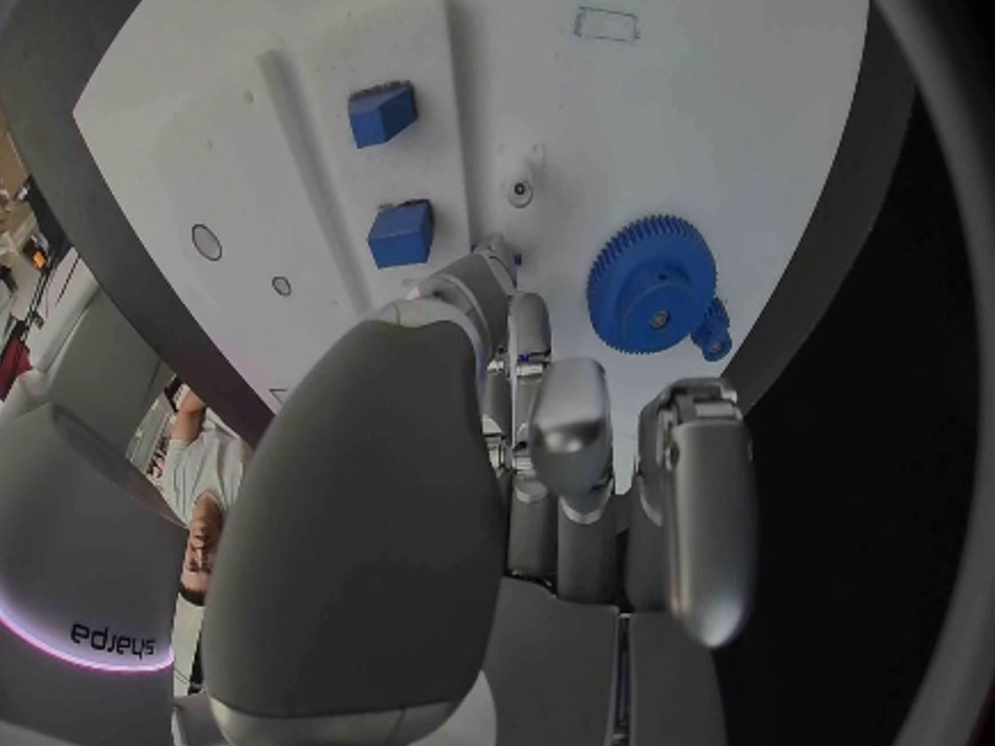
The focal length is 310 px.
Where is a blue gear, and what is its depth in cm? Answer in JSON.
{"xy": [650, 284], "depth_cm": 10.8}
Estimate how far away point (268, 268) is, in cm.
14.5
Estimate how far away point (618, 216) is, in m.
0.109
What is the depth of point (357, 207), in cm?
11.7
